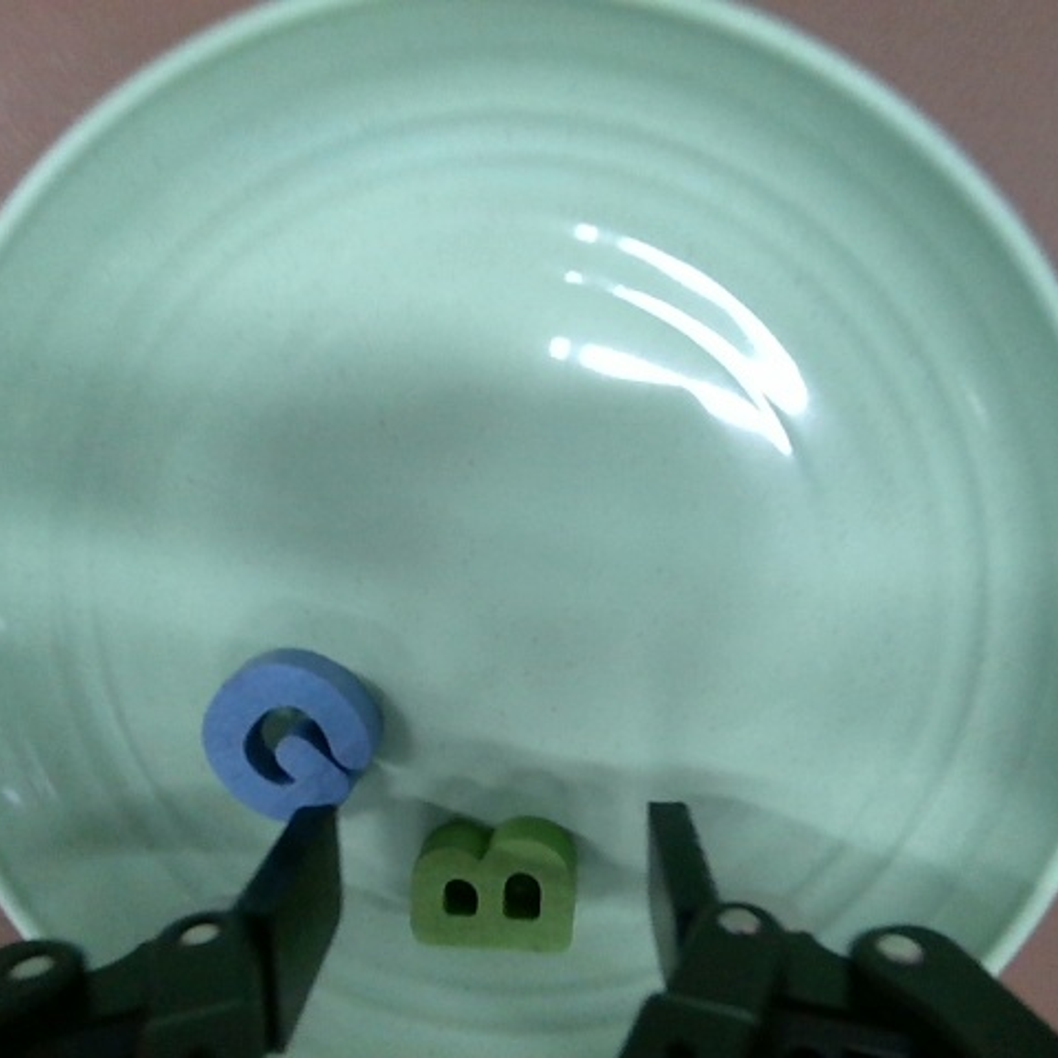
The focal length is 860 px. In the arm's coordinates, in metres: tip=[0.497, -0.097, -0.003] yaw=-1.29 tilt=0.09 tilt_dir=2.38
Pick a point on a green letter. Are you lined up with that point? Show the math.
Green letter: at (492, 882)
Going straight down, the gripper lands at: (491, 843)
Gap right in the image ~ 0.002 m
Gap up in the image ~ -0.002 m
Image right, in the arm's axes = (cos(yaw), sin(yaw)) = (cos(-1.29), sin(-1.29)) = (0.277, -0.961)
Image up, in the arm's axes = (-sin(yaw), cos(yaw)) = (0.961, 0.277)
Move = gap right * image right + gap up * image up = 0.002 * (0.277, -0.961) + (-0.002) * (0.961, 0.277) = (-0.001, -0.002) m
Goal = tip + move = (0.497, -0.097) + (-0.001, -0.002) = (0.496, -0.099) m
Distance to move = sqrt((-0.001)**2 + (-0.002)**2) = 0.002 m
Lined up (within 0.02 m)? 0.002 < 0.02, so yes
